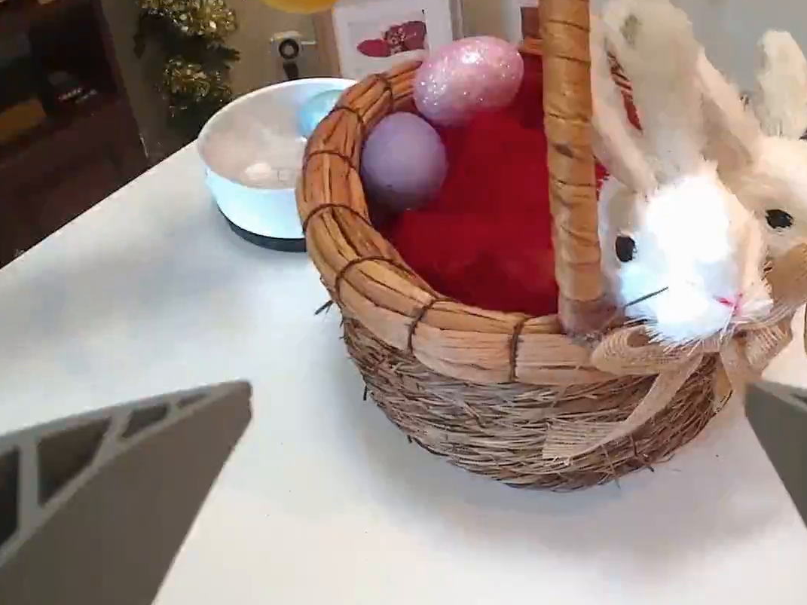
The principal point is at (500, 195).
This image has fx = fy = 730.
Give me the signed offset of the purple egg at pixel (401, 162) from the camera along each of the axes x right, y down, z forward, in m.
(-0.045, -0.015, 0.338)
